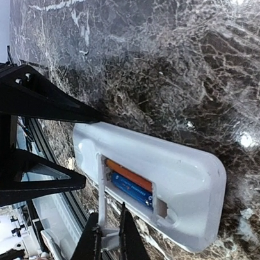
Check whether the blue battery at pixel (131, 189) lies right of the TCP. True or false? true
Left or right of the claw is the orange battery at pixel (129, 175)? right
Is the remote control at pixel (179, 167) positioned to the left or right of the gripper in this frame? right
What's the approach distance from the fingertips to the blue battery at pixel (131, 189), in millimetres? 23 mm
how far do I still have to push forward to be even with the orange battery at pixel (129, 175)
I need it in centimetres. 2.6 cm
